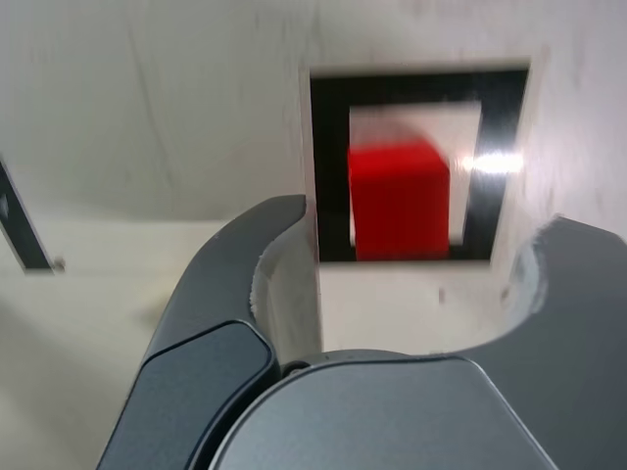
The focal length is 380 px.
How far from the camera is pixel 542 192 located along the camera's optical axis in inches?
7.60

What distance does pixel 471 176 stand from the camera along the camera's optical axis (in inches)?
7.55

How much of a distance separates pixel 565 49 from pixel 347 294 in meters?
0.161

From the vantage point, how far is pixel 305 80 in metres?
0.174

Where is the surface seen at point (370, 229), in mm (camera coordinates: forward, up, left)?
(169, 3, -27)

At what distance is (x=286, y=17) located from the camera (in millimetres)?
162

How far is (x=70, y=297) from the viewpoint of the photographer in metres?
0.250

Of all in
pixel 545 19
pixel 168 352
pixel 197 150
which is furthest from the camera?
pixel 197 150

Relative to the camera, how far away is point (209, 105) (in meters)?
0.183

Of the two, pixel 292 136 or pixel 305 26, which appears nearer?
pixel 305 26

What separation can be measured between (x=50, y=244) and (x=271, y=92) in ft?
0.544

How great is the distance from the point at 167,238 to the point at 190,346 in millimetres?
165

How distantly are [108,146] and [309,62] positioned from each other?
11.2cm

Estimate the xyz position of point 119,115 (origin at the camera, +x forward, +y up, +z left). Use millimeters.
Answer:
(188, 60, 95)

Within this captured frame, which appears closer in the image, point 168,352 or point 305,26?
point 168,352

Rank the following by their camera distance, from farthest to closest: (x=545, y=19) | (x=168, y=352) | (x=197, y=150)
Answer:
(x=197, y=150), (x=545, y=19), (x=168, y=352)

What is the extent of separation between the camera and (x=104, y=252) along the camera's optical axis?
0.230 meters

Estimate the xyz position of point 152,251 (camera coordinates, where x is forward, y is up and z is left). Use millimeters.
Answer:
(227, -9, 94)

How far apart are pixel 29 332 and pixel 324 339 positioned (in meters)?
0.210

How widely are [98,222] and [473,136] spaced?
20.8cm

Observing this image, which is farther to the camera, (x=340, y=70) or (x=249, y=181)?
(x=249, y=181)

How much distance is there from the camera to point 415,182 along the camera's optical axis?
0.156m

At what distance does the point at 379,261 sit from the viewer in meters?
0.221
